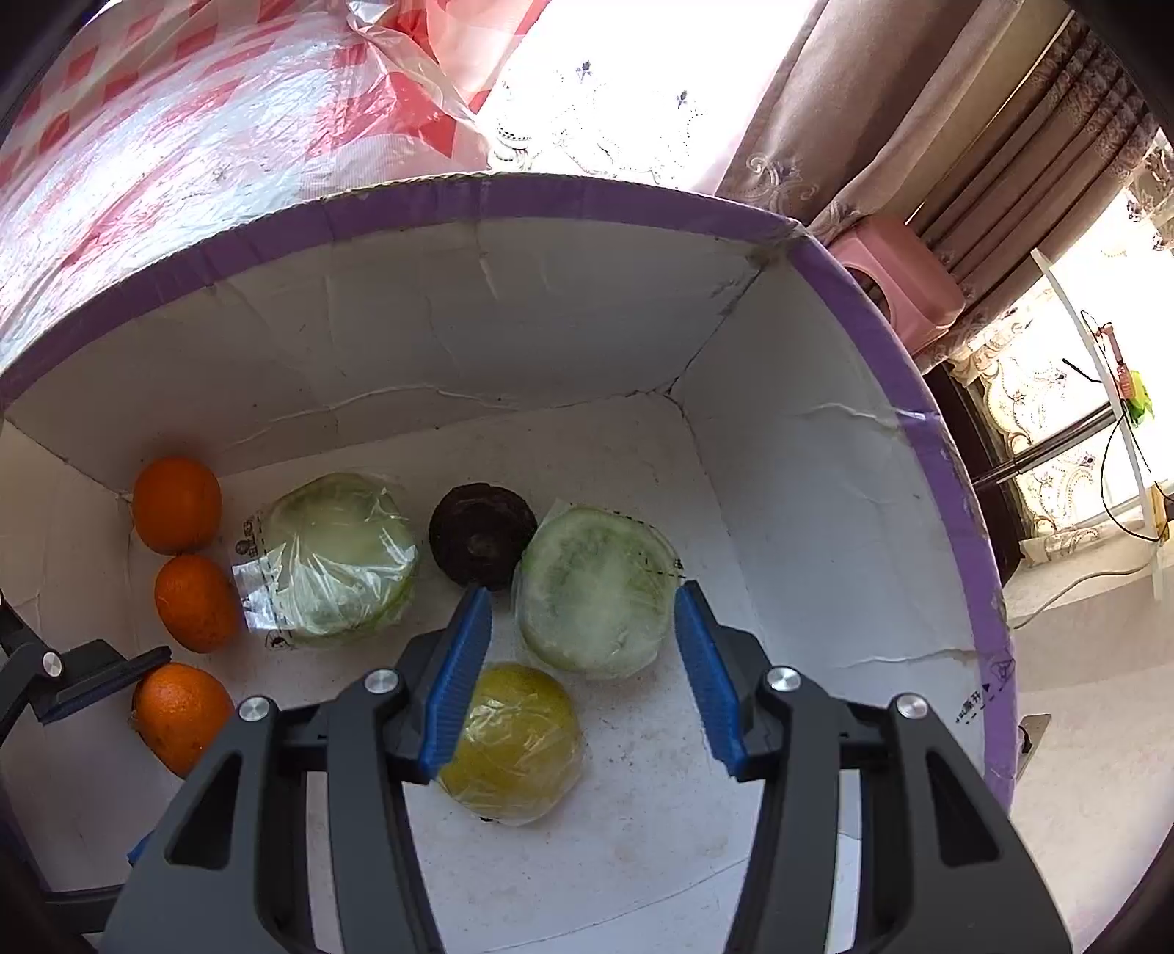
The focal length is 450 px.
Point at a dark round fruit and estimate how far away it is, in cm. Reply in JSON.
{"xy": [483, 528], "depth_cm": 16.1}
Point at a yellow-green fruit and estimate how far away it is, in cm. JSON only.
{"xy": [519, 750], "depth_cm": 13.0}
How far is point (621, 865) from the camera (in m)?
0.139
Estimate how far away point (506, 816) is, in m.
0.127
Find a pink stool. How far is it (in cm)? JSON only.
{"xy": [878, 246], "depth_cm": 64.5}
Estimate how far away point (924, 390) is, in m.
0.106
